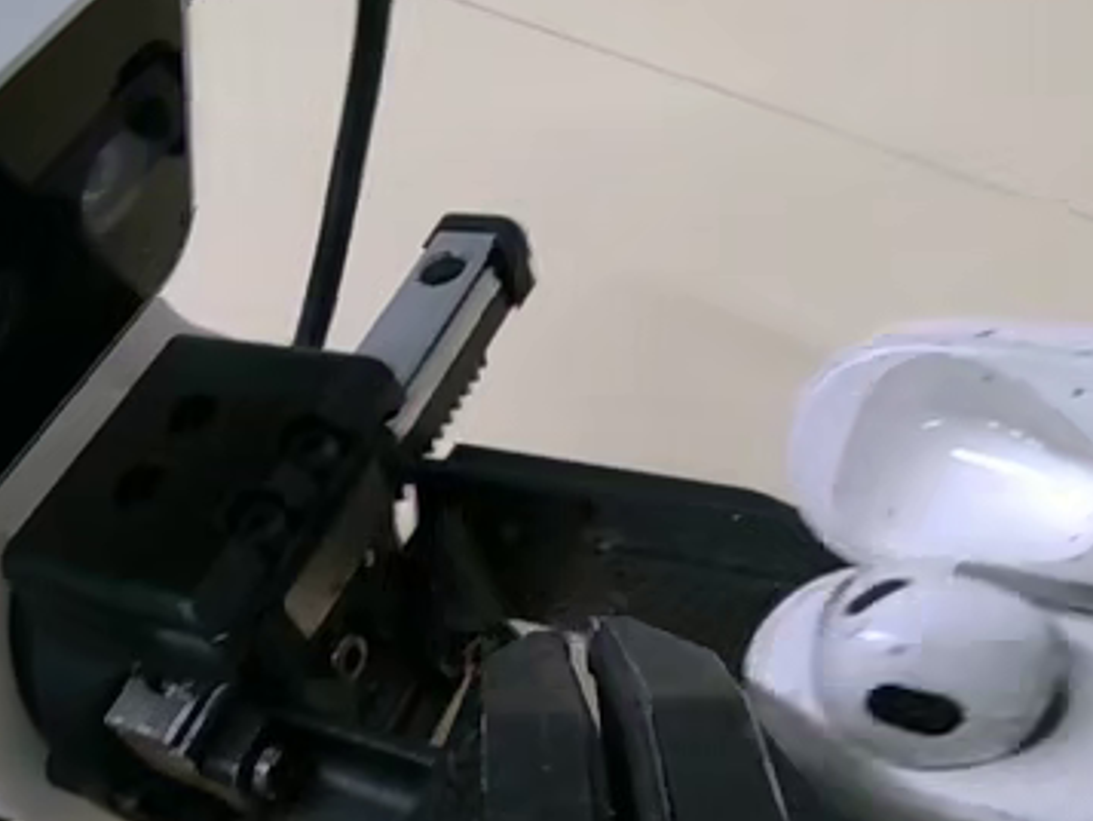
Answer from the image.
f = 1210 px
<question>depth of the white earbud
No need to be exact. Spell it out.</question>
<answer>Eight centimetres.</answer>
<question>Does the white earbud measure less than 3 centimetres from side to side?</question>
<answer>Yes.</answer>
